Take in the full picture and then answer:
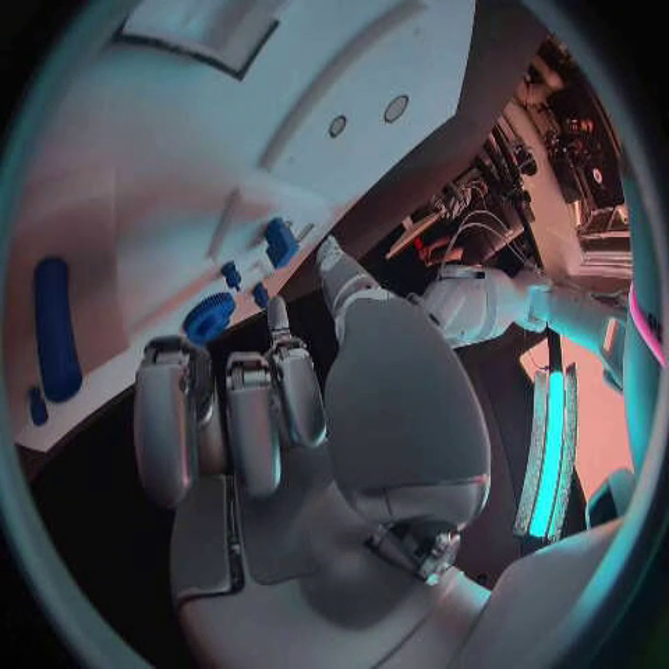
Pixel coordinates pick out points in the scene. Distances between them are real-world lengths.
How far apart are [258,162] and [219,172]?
2.2 centimetres

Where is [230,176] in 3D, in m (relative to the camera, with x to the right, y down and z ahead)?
(-0.052, -0.067, 0.077)

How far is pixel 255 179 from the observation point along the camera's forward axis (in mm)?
90

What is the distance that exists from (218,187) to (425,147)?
0.239m

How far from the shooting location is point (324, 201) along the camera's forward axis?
0.157m

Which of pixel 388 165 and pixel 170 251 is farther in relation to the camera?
pixel 388 165

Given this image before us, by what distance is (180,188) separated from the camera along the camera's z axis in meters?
0.060

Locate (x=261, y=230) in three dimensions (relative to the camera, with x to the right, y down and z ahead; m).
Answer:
(-0.054, -0.066, 0.134)

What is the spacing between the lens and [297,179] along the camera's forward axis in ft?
0.357

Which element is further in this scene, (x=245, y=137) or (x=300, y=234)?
(x=300, y=234)

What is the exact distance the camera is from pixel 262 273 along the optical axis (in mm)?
213

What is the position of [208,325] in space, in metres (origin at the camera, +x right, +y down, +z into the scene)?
(-0.129, -0.008, 0.174)

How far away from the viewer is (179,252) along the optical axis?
88 millimetres

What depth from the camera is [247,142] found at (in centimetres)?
6.8

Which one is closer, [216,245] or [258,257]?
[216,245]

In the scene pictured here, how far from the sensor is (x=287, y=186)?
0.111m

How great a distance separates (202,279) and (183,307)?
0.102 feet

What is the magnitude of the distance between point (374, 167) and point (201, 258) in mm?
167

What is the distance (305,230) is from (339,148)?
0.088m

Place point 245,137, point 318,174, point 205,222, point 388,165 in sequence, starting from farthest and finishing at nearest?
point 388,165 → point 318,174 → point 205,222 → point 245,137

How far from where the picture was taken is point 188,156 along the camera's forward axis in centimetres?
5.2

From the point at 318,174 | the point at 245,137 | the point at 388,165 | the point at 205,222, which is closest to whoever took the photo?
the point at 245,137
